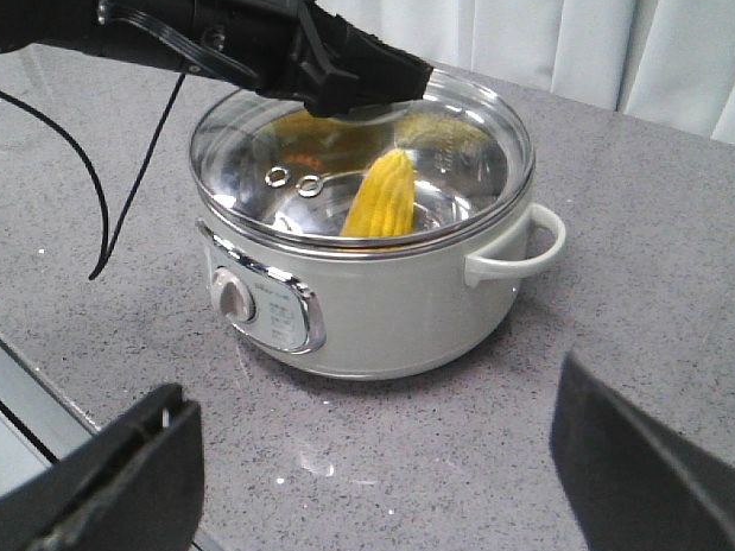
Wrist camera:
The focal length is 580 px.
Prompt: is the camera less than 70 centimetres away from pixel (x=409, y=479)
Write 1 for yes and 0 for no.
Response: 1

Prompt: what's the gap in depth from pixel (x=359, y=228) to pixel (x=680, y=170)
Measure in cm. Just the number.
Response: 19.8

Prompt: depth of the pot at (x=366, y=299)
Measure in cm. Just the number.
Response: 35.0

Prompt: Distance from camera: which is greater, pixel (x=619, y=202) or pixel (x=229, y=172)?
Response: pixel (x=619, y=202)

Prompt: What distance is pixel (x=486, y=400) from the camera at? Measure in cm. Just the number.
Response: 41.8

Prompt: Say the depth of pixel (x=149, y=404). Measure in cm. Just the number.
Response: 10.1

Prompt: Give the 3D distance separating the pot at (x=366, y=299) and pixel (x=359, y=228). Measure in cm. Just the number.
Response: 8.2

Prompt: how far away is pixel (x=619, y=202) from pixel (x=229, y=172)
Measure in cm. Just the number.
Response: 38.2

